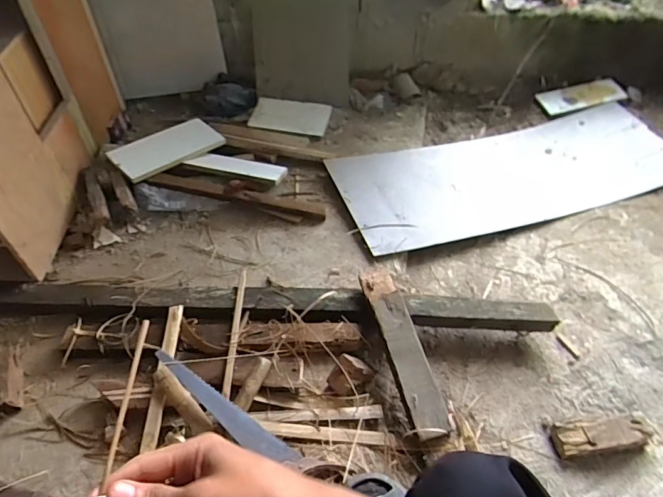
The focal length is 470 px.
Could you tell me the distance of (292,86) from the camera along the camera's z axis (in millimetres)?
1572

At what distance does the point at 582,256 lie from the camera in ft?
3.876

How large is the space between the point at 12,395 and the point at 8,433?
0.070 meters

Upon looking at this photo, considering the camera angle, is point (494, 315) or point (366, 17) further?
point (366, 17)

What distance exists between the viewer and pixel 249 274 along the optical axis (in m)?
1.075

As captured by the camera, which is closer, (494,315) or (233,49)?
(494,315)

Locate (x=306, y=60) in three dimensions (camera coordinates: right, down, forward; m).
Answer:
(-0.084, -0.589, 1.548)

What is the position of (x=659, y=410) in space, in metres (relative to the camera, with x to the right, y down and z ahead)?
(0.638, 0.318, 0.912)

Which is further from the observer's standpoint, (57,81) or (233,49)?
(233,49)

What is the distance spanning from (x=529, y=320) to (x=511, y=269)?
0.212 m

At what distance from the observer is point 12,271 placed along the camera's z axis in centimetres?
102.0

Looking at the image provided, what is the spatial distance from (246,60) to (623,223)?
1185 mm

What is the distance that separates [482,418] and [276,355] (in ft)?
1.370

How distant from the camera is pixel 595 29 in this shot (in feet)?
5.054

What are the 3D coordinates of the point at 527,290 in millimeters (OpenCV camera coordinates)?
(459, 103, 1113)

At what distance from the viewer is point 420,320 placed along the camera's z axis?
3.212ft

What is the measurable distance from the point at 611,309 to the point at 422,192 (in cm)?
53.1

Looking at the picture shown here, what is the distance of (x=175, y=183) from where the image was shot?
3.901 feet

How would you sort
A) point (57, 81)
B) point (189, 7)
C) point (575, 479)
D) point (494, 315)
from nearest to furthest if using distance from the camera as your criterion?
point (575, 479)
point (494, 315)
point (57, 81)
point (189, 7)

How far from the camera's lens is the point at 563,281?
3.699 feet

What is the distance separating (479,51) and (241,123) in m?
0.800

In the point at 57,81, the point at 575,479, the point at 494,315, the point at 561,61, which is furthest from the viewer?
the point at 561,61

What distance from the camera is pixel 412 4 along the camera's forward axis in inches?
59.47
